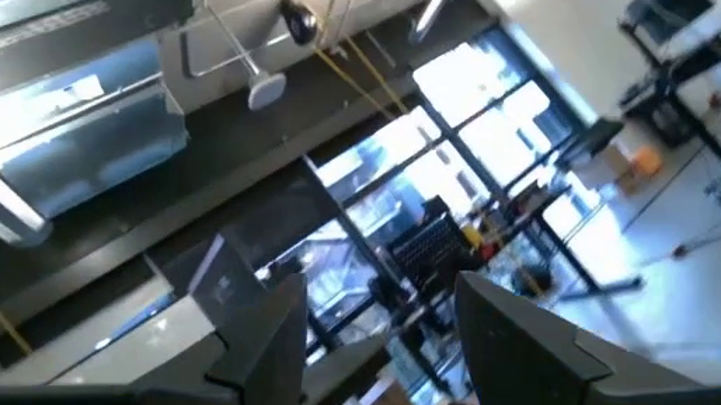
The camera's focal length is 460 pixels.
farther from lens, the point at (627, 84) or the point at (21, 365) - The point at (627, 84)
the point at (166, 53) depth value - 9.5 feet
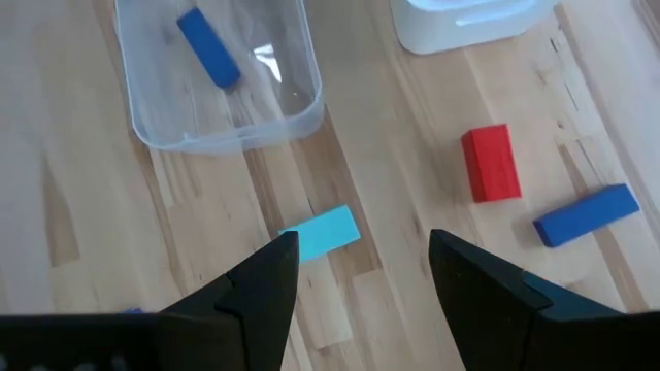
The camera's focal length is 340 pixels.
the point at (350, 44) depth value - 1.0 feet
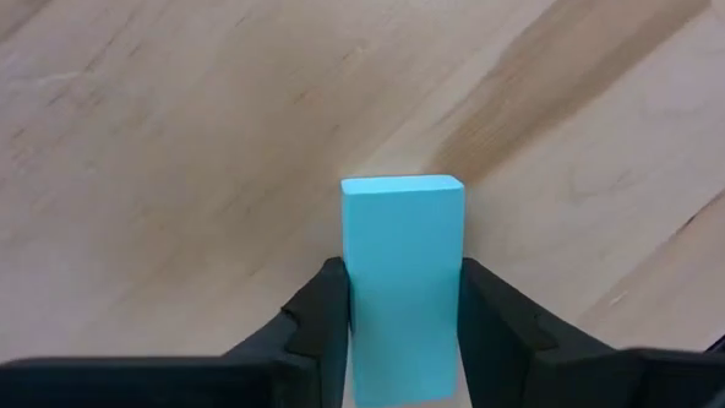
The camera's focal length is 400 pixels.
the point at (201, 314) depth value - 0.3 feet
